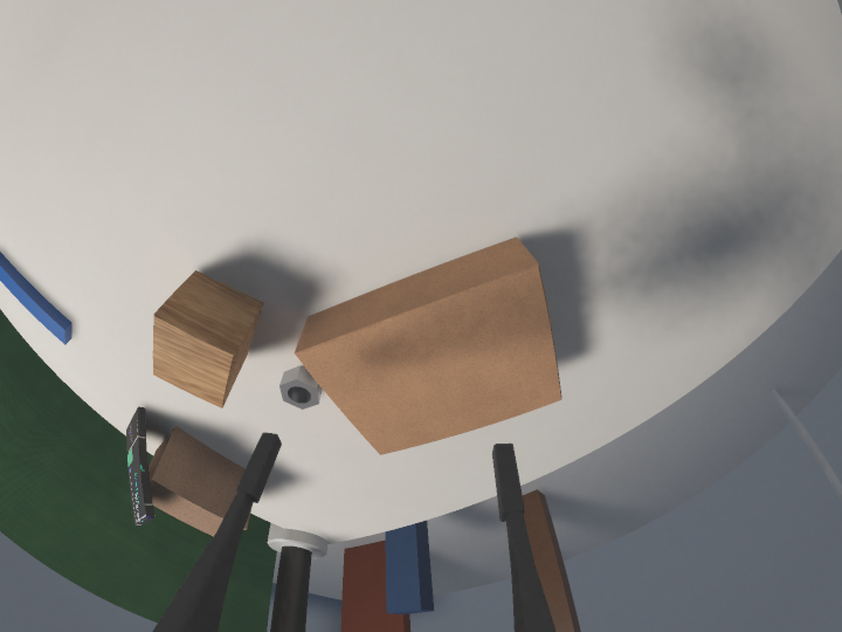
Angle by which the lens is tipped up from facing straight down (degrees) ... 34
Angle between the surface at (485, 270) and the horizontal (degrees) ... 90
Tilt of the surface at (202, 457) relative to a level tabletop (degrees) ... 90
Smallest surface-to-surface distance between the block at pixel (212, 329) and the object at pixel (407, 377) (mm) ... 28
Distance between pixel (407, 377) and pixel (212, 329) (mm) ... 104
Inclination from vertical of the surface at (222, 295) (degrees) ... 0
